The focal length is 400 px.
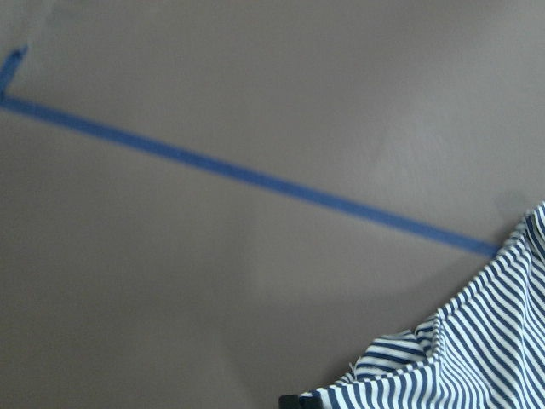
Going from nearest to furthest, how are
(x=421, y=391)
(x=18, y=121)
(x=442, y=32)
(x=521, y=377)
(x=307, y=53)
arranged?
1. (x=421, y=391)
2. (x=521, y=377)
3. (x=18, y=121)
4. (x=307, y=53)
5. (x=442, y=32)

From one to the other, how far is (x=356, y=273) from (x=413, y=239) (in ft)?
0.16

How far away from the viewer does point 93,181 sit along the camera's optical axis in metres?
0.25

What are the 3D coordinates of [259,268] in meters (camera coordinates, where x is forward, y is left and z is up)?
(0.246, 0.008, -0.039)

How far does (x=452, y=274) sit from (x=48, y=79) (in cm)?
31.0

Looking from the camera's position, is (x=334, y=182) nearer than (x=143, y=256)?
No

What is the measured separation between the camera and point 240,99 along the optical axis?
0.29 m

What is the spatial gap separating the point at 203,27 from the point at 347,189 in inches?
6.91

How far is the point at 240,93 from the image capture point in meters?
0.30

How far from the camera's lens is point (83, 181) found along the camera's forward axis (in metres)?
0.25

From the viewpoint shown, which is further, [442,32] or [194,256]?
[442,32]

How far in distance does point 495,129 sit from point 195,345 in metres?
0.28

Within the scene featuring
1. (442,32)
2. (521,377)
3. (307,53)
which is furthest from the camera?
(442,32)

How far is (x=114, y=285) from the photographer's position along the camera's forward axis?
231 mm

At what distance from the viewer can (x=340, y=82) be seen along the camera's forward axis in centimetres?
31.4

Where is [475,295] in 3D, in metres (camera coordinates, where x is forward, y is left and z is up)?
(0.256, -0.131, -0.057)

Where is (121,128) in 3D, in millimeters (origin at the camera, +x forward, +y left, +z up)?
(272, 104, 54)

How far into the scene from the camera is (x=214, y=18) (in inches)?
12.74

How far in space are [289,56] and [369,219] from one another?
0.484 feet

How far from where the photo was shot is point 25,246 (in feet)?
0.76

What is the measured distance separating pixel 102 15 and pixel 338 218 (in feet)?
0.79

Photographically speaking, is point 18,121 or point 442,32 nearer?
point 18,121

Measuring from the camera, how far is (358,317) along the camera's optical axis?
0.793 feet
